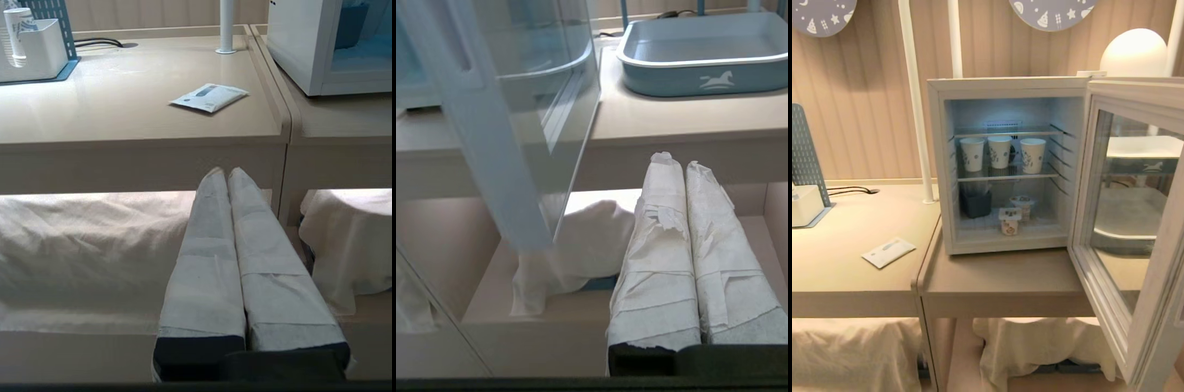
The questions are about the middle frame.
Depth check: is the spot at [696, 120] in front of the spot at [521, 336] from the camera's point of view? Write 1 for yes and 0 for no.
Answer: 1
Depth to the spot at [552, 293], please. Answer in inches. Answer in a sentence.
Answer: The depth of the spot at [552, 293] is 36.2 inches.
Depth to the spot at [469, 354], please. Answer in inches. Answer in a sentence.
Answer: The distance between the lens and the spot at [469, 354] is 40.7 inches.
